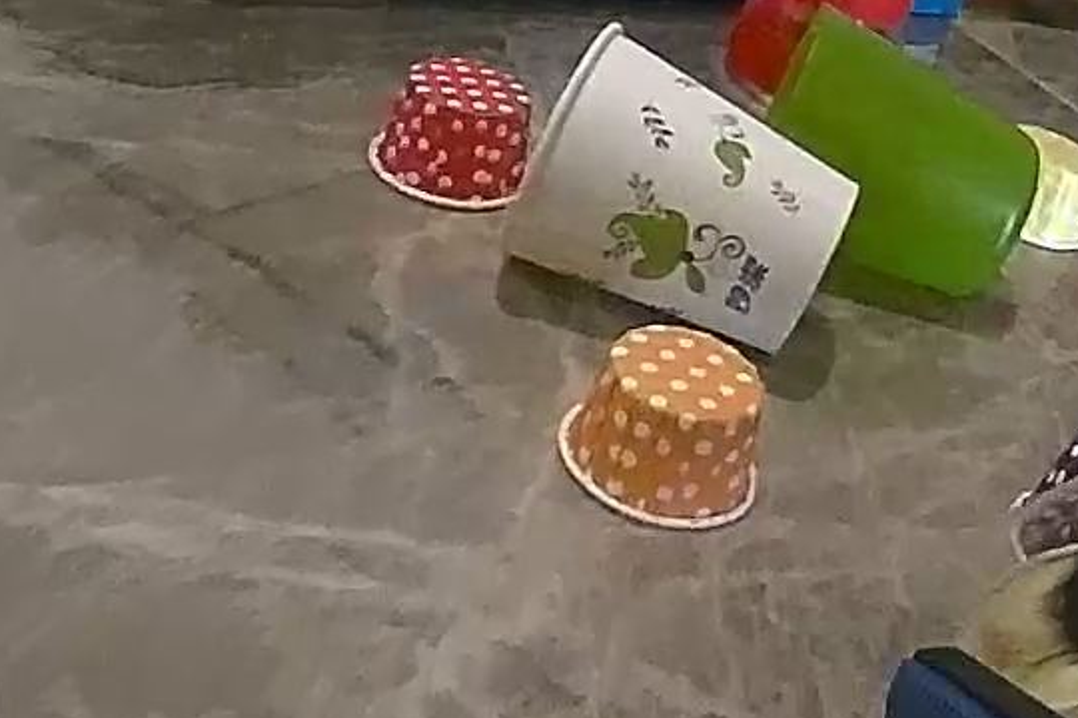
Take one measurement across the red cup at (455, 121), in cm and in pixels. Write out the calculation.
True size ≈ 4.7 cm
Opposite edges: (435, 205), (472, 58)
Size in the image = sqrt((472 - 435)^2 + (205 - 58)^2) = 152 px
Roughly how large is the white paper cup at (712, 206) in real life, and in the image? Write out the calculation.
True size ≈ 8.2 cm
Opposite edges: (540, 129), (829, 259)
Size in the image = sqrt((829 - 540)^2 + (259 - 129)^2) = 317 px
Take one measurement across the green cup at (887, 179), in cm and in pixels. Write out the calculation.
True size ≈ 6.3 cm
Opposite edges: (844, 259), (943, 77)
Size in the image = sqrt((943 - 844)^2 + (259 - 77)^2) = 207 px
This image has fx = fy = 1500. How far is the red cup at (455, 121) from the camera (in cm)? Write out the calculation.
Distance from the camera = focal length * true size / size in the image = 1500 * 4.7 / 152 = 46.4 cm
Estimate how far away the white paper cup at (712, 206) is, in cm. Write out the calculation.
Distance from the camera = focal length * true size / size in the image = 1500 * 8.2 / 317 = 38.8 cm
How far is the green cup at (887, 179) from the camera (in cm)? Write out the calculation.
Distance from the camera = focal length * true size / size in the image = 1500 * 6.3 / 207 = 45.7 cm
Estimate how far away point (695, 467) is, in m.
0.334
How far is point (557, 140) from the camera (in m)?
0.379
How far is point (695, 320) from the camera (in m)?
0.397
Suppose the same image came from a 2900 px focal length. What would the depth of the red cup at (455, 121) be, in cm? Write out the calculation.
Distance from the camera = focal length * true size / size in the image = 2900 * 4.7 / 152 = 89.7 cm
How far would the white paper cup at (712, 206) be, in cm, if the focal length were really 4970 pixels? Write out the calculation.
Distance from the camera = focal length * true size / size in the image = 4970 * 8.2 / 317 = 128.6 cm
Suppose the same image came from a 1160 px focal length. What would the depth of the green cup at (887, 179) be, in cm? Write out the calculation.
Distance from the camera = focal length * true size / size in the image = 1160 * 6.3 / 207 = 35.3 cm
